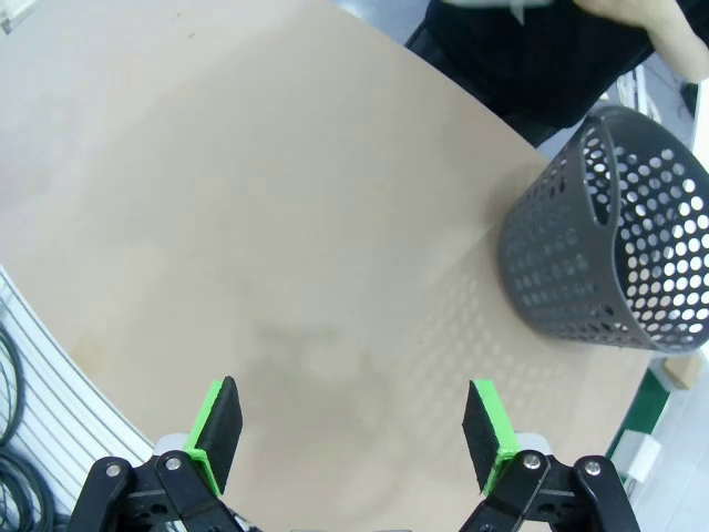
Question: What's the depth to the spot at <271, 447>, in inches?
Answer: 14.8 in

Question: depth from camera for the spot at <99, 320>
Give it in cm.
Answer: 37.1 cm

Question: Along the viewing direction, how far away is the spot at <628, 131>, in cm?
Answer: 29.7 cm

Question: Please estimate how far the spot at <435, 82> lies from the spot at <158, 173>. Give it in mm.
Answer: 373 mm

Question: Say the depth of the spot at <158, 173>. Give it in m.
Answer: 0.412 m

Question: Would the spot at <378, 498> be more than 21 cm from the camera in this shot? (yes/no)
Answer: yes

